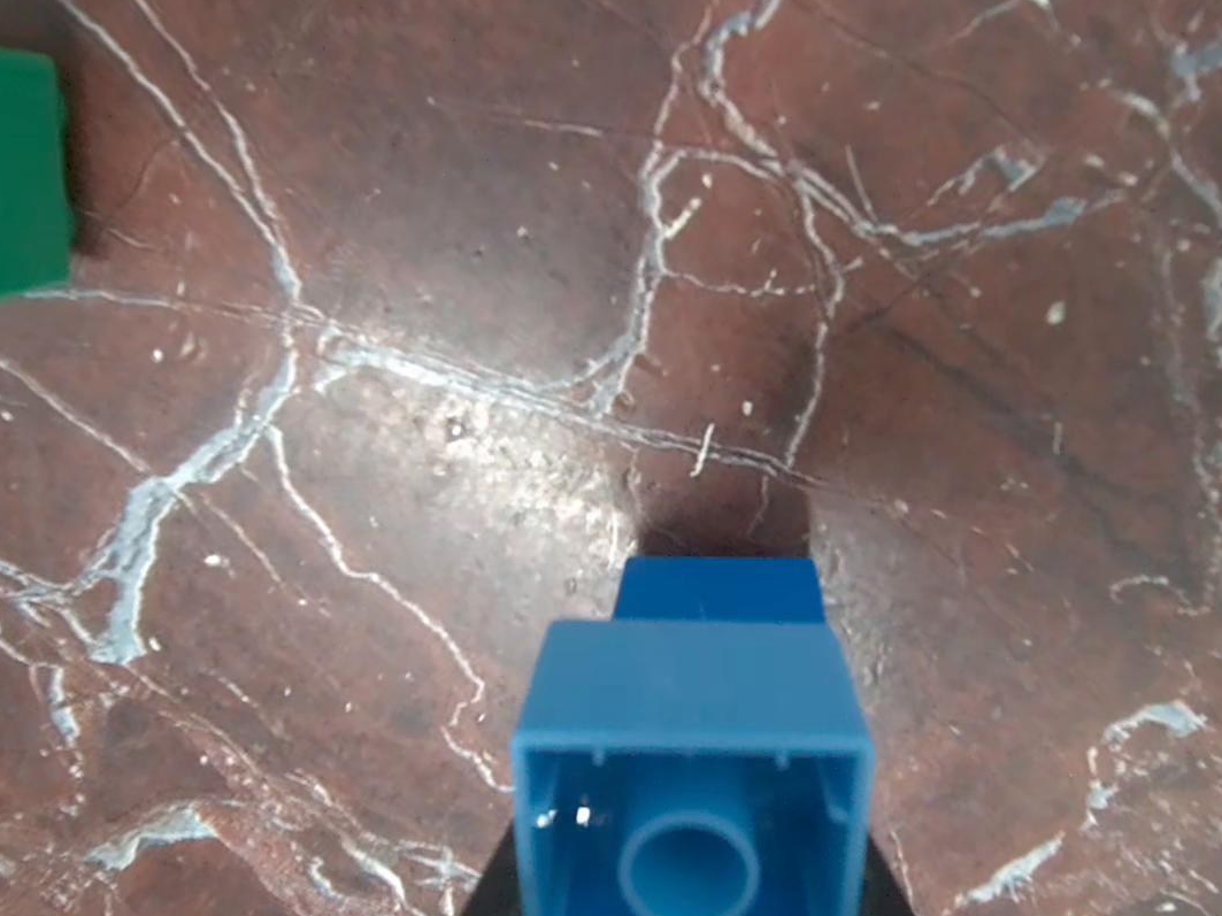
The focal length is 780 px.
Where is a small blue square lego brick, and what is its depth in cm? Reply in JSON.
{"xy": [727, 693], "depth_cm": 7.3}
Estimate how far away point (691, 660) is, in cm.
7.8
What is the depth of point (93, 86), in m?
0.12
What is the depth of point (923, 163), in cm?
11.4
